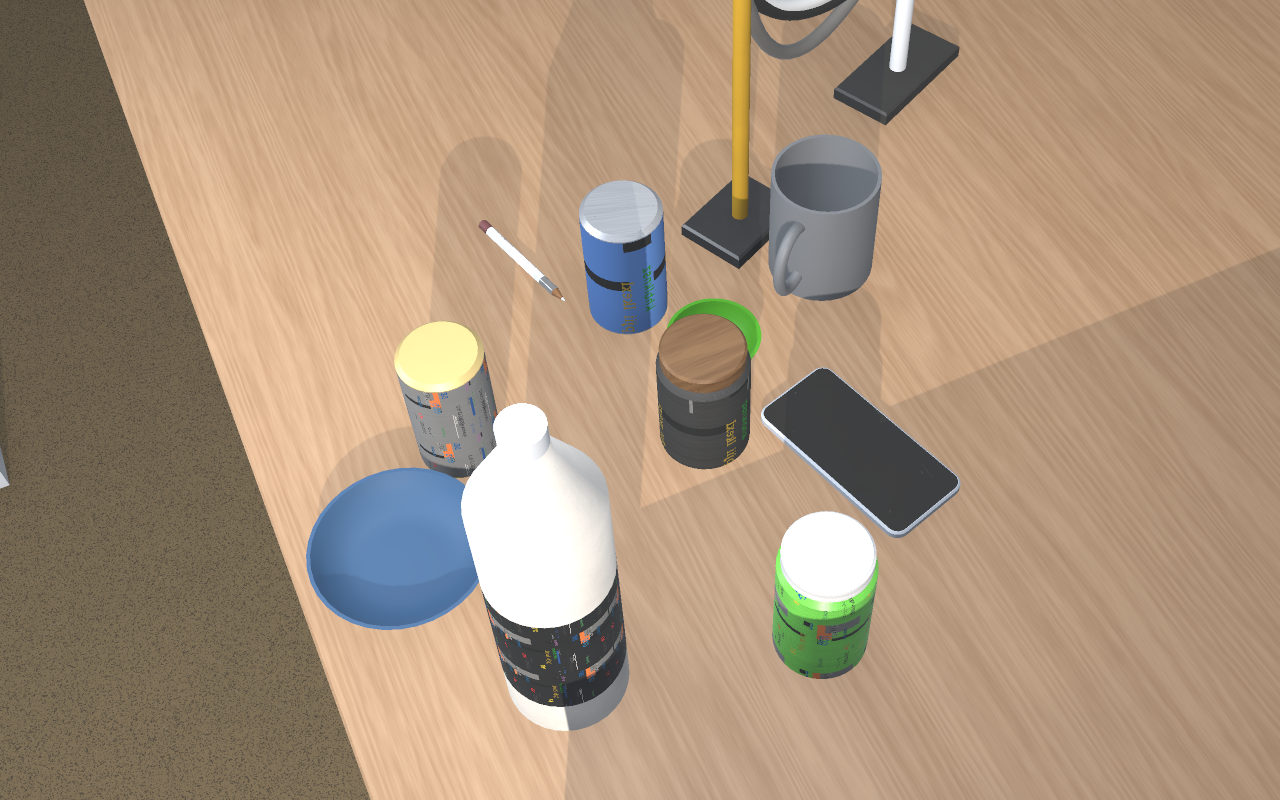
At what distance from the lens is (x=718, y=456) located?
46.21 inches

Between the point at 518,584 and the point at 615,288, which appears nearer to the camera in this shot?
the point at 518,584

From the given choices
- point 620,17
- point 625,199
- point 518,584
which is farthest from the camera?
point 620,17

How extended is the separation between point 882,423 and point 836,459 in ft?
0.17

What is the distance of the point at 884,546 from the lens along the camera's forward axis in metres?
1.15

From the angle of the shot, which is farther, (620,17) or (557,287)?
(620,17)

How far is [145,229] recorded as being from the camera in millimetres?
2492

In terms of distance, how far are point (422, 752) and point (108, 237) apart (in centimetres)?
166.7

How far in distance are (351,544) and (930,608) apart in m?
0.43

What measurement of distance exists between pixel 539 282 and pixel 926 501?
38.0 centimetres

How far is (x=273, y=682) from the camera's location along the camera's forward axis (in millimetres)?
2006

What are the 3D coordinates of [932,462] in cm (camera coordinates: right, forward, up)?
(22.5, 117.7, -4.8)

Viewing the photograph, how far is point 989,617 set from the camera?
1.11m

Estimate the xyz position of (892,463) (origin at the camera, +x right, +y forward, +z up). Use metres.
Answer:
(0.194, 1.178, -0.049)

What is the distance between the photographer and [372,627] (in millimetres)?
1098

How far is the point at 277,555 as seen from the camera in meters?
2.12

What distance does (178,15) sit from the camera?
154.1 centimetres

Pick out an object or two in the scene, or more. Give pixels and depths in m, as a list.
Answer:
- phone [860, 452]: 1.186 m
- jar [824, 594]: 0.984 m
